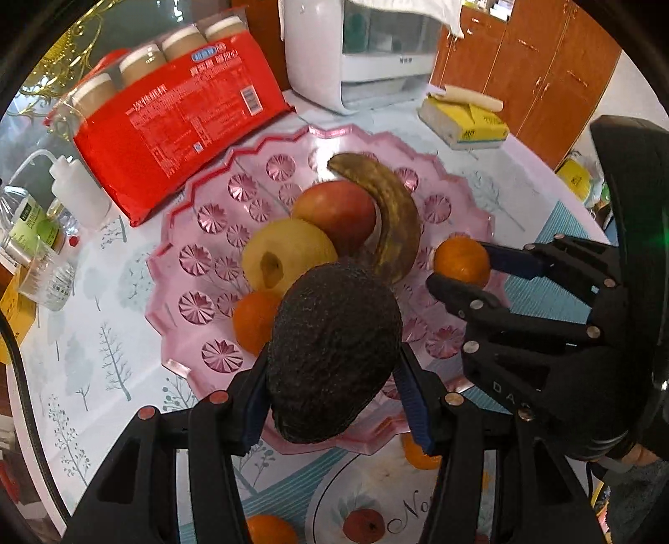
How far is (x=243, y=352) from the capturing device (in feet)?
0.549

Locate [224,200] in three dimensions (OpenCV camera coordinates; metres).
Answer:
(-0.100, -0.076, 0.213)

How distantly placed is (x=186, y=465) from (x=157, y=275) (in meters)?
0.163

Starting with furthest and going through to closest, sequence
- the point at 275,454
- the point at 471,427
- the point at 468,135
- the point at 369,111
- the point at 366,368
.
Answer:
the point at 369,111 → the point at 468,135 → the point at 275,454 → the point at 366,368 → the point at 471,427

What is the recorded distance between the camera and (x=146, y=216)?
0.261 m

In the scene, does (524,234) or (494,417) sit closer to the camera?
(494,417)

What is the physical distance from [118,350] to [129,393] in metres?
0.049

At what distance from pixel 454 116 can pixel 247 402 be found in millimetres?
417

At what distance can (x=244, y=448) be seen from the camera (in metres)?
0.064

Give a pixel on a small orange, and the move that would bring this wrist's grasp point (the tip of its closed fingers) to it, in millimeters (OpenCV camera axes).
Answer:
(253,320), offset (-48, -12, 21)

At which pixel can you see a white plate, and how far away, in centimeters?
(376,502), 15.0 centimeters

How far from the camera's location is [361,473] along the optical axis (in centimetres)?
16.2

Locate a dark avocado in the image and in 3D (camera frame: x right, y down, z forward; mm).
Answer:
[333, 352], at (0, 24, 87)

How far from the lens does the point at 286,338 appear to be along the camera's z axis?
0.297 ft

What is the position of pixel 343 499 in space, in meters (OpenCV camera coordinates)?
(0.009, 0.171, 0.151)

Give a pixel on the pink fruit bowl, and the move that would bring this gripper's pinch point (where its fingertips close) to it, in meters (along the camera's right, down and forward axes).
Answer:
(201, 255), offset (-0.109, -0.058, 0.062)

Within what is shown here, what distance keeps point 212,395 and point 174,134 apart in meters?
0.288

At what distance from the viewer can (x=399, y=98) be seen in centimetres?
37.6

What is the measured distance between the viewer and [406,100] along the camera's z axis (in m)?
0.386

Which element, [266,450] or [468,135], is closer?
[266,450]

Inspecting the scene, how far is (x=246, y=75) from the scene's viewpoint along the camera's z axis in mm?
243
